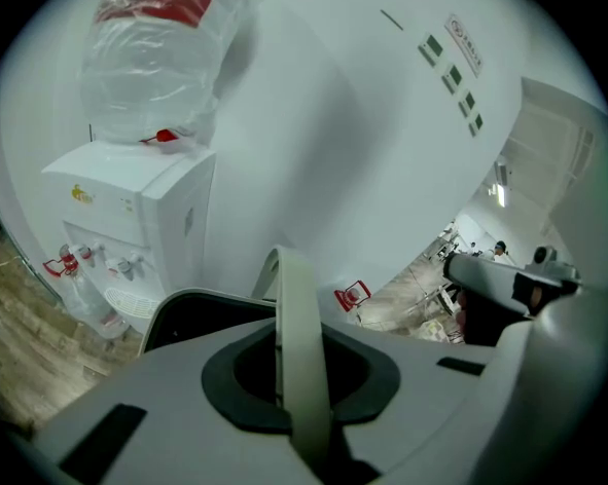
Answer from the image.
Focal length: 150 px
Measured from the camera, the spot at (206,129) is 0.286 m away.
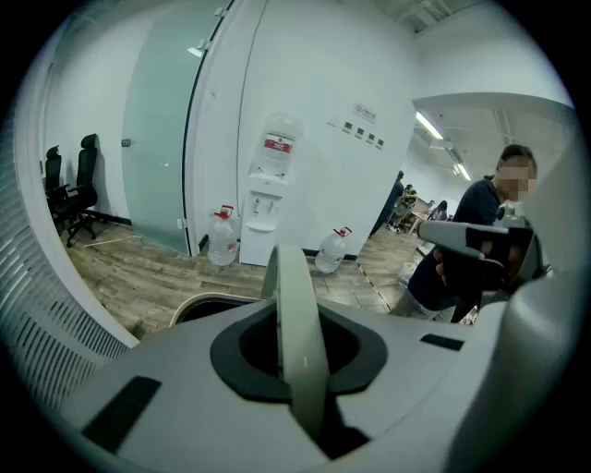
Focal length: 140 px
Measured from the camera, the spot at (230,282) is 1.046 m away.
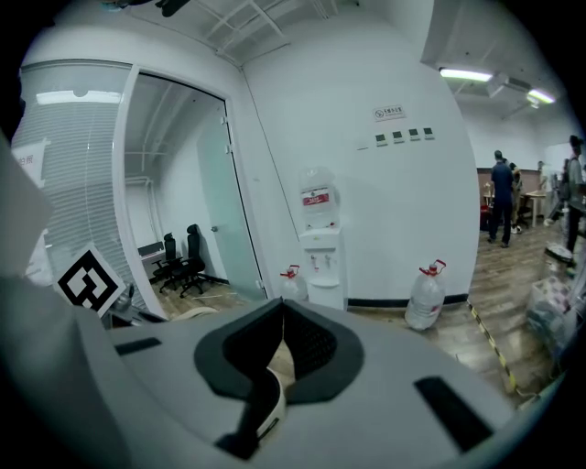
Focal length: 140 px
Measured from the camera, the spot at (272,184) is 1.239 m away.
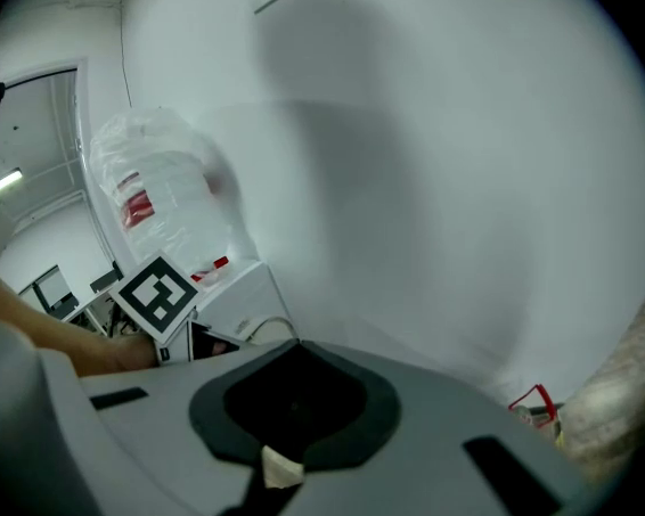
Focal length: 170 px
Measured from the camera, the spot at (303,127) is 0.253 m away.
